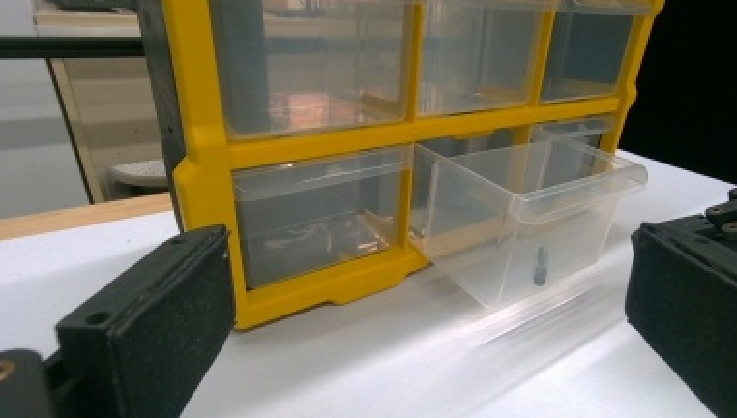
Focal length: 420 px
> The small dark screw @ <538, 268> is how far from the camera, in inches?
10in
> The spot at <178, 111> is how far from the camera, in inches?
8in
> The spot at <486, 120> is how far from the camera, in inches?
12in
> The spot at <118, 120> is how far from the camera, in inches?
50in
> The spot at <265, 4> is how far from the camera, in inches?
8in
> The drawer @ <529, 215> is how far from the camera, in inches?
8in
